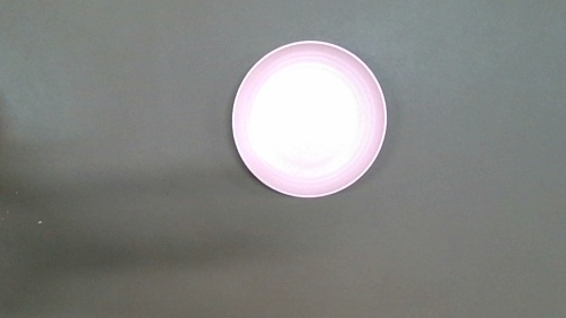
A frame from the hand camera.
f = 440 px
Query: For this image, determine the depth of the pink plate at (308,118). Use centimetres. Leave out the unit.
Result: 56.7
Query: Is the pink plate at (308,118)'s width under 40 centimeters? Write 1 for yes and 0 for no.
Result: 1
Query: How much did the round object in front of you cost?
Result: I can't tell from the photo.
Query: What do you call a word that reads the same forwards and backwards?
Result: A palindrome.
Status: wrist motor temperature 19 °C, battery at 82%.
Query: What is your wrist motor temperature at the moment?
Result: My wrist motor temperature is 19 °C.
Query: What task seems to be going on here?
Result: Unclear; possibly picking up or filling a plate.
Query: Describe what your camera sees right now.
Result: A round, pale pink plate with a bright, washed-out center sits on a plain grey surface, a little right of the middle and toward the top. Soft shadows fall across the left side, and a tiny light speck is visible near the left edge. Nothing else is on the surface.
